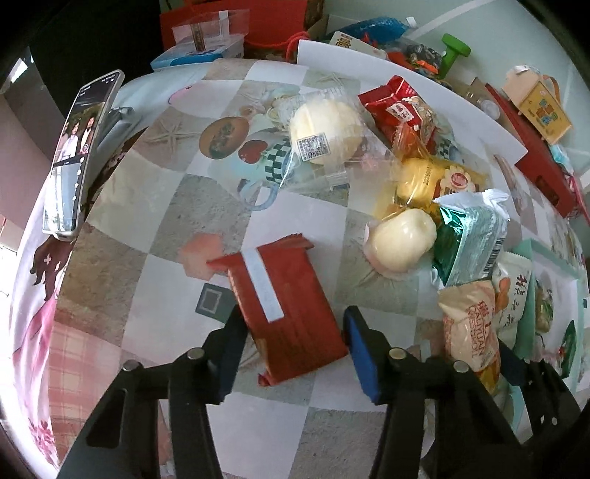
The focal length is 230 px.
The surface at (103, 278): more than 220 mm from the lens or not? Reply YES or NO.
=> NO
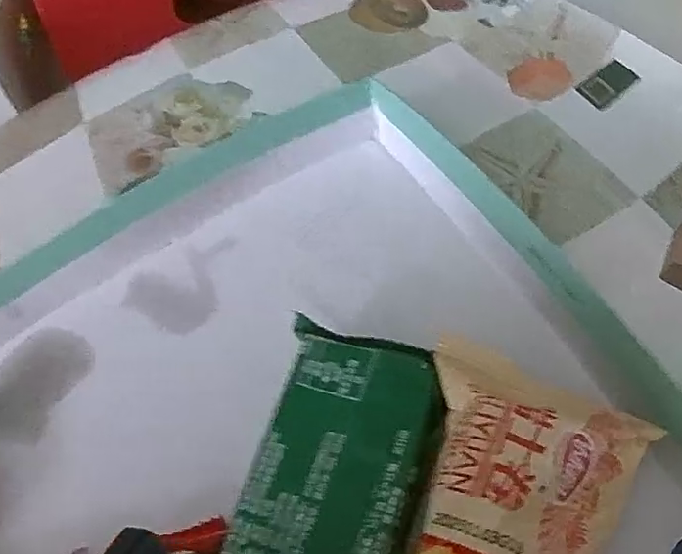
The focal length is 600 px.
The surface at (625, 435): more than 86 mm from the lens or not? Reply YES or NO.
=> YES
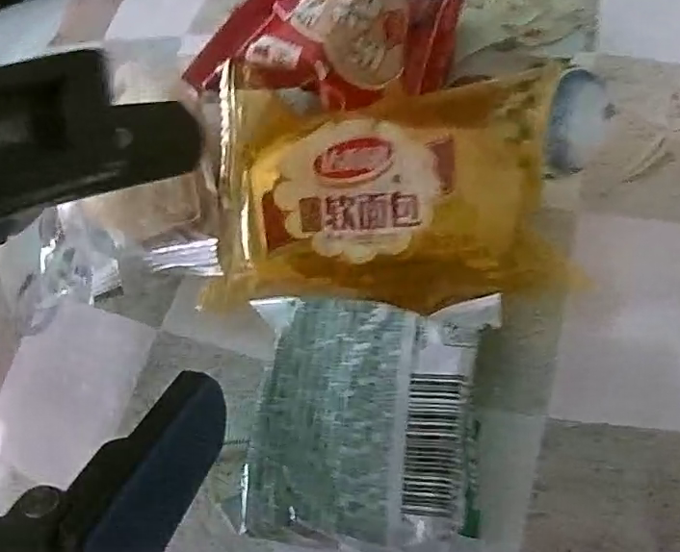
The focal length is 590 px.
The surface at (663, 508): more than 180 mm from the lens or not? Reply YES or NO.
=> NO
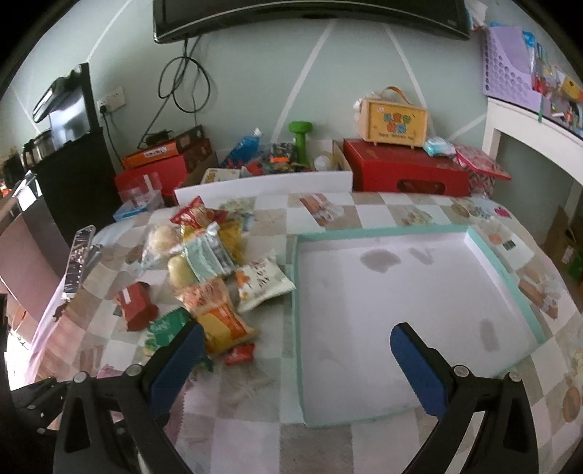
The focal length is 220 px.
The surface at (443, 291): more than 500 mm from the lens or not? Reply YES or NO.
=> NO
